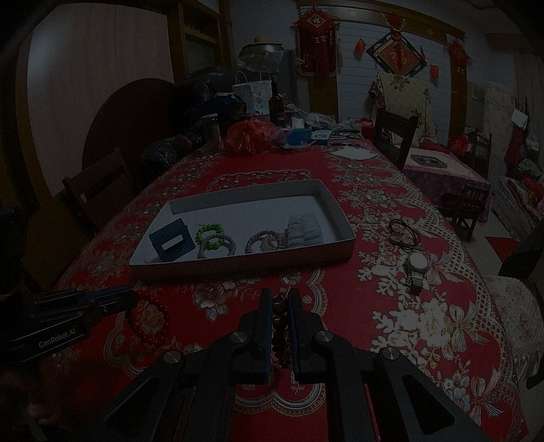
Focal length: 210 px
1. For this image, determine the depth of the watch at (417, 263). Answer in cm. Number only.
24.3
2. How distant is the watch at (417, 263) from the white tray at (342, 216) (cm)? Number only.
13.6
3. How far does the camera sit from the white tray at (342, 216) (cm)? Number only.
32.3
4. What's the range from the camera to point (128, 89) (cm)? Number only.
96.2
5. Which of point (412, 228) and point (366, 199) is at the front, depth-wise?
point (412, 228)
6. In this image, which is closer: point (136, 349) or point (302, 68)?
point (136, 349)
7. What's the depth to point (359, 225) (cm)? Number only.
34.9
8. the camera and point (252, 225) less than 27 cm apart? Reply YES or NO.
NO
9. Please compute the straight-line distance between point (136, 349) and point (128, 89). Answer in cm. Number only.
149.4
